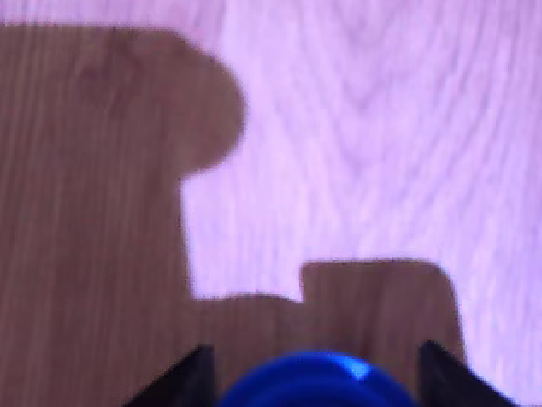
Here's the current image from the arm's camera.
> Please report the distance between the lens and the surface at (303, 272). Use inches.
Approximately 6.0 in.
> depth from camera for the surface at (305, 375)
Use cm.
Approximately 10.5 cm.
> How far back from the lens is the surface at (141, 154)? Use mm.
Approximately 156 mm.
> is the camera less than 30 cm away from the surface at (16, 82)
Yes.
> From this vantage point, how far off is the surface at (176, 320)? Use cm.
Approximately 15.1 cm.
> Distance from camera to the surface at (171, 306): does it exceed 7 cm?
Yes.
